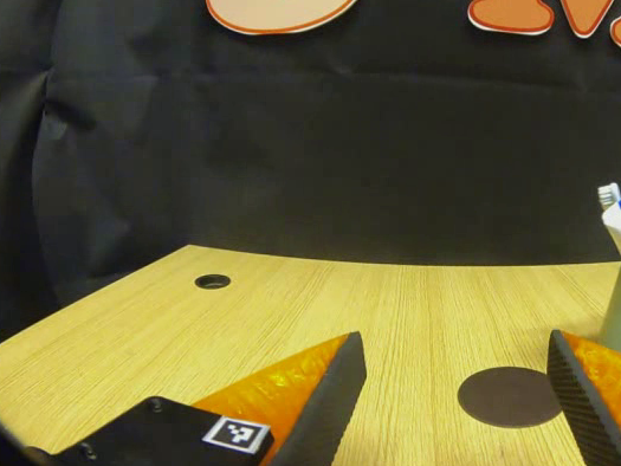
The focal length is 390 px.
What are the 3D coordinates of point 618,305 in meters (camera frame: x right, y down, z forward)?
(0.255, 0.086, 0.245)

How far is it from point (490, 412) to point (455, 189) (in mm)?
368

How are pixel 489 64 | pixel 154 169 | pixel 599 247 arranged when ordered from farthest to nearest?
pixel 154 169
pixel 599 247
pixel 489 64

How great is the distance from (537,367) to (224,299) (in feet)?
1.235

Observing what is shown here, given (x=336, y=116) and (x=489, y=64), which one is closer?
(x=489, y=64)

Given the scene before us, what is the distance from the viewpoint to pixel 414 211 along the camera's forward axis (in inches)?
21.70

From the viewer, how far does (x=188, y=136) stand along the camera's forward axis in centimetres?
60.6

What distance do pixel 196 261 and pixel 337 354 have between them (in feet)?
1.729

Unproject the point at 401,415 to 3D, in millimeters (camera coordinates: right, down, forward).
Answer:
(57, 170, 271)

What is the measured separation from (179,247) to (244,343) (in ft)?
1.269

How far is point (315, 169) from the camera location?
56.6 cm

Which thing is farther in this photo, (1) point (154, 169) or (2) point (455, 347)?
(1) point (154, 169)

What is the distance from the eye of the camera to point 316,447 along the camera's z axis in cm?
9.5

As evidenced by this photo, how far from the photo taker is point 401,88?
0.474 meters

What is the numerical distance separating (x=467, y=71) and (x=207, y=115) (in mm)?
410

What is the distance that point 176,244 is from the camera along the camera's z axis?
0.716m

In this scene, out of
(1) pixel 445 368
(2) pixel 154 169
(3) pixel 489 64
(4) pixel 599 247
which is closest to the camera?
(1) pixel 445 368

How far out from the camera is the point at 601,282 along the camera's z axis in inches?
17.09

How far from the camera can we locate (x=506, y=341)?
355 mm

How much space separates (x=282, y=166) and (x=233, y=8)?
291 millimetres

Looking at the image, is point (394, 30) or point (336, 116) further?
point (336, 116)

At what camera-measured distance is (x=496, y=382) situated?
0.951 ft

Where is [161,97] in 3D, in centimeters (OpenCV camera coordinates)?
(-28.0, -24.1, 59.2)
